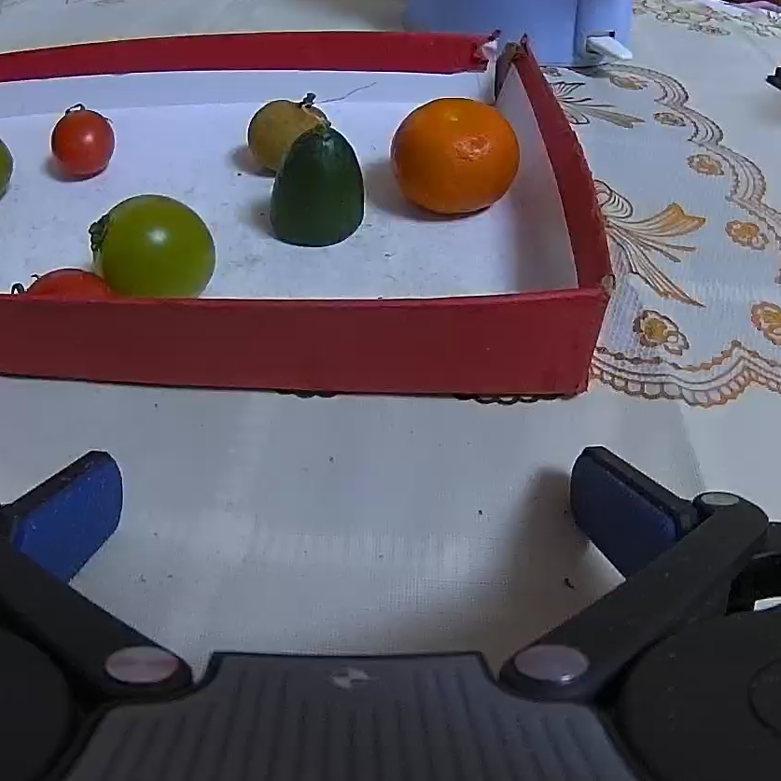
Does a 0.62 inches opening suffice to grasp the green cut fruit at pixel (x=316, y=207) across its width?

no

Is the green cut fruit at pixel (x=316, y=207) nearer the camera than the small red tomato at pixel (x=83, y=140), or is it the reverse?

green cut fruit

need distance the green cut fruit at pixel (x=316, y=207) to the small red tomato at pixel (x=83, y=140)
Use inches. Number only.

4.3

